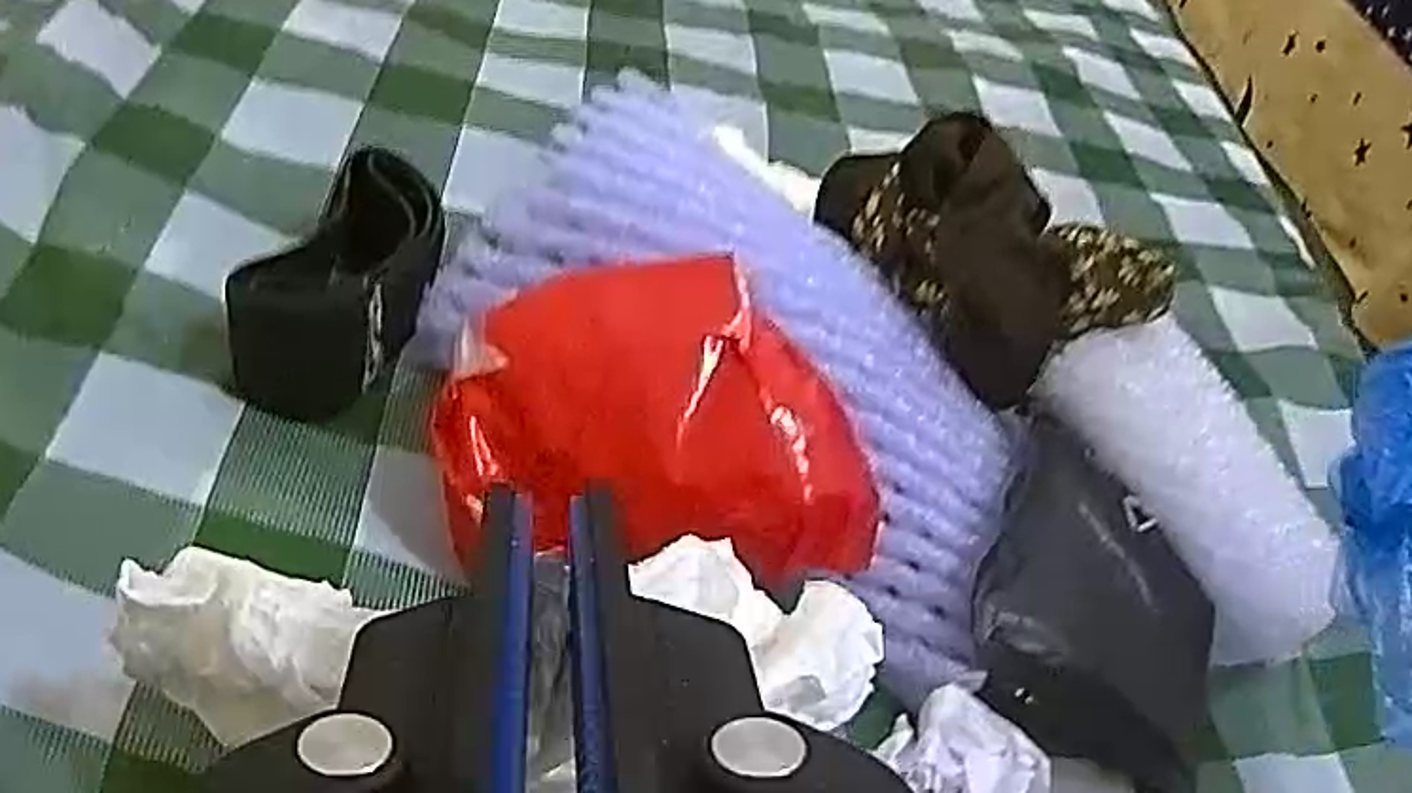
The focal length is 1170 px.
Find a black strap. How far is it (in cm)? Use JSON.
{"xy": [326, 311], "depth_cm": 22.2}
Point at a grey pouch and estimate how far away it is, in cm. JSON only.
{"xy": [1094, 627], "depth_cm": 19.7}
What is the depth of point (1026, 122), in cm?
40.4
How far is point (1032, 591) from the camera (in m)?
0.199
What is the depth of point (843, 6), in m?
0.476
